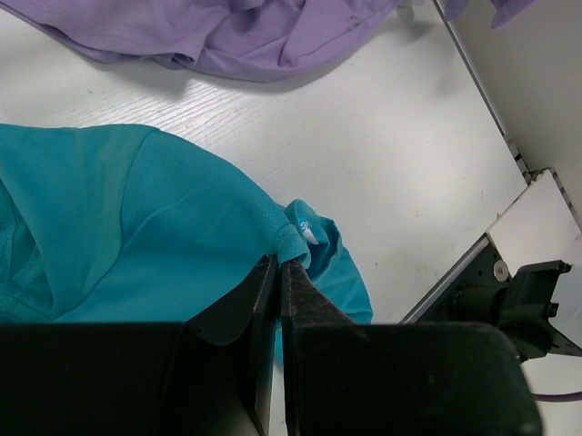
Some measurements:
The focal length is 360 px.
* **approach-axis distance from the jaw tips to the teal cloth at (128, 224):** 82 mm
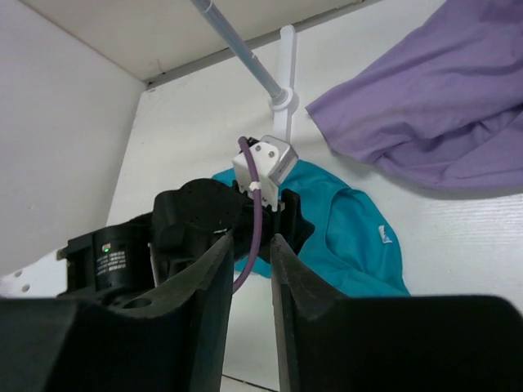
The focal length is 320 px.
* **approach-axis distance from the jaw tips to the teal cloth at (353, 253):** 149 mm
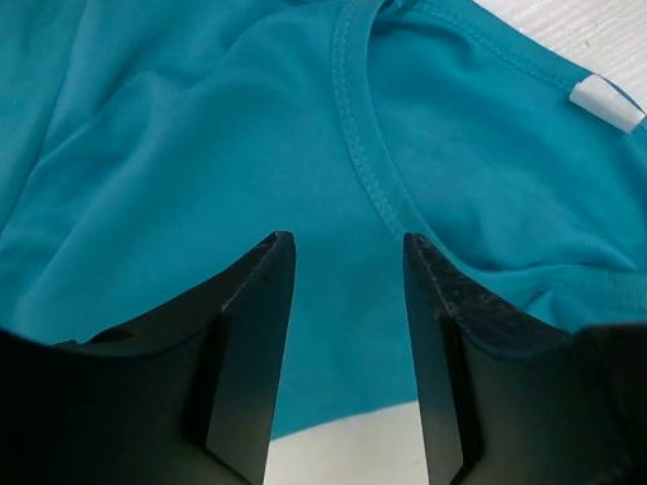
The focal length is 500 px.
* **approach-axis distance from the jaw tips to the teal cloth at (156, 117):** 54 mm
